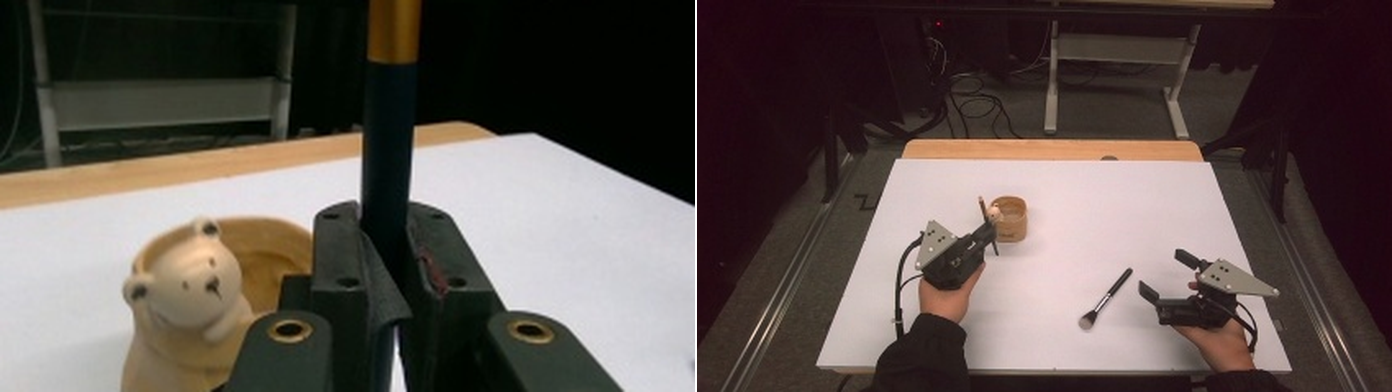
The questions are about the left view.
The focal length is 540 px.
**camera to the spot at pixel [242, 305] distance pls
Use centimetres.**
The depth is 17.5 centimetres.

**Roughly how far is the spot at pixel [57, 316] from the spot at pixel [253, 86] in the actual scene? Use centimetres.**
It comes to 163.2 centimetres.

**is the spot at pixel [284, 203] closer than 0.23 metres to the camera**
No.

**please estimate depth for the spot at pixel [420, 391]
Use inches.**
3.2 inches.

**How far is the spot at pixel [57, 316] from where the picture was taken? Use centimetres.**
26.5 centimetres or so.

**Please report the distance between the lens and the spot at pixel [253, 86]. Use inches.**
Approximately 72.0 inches.

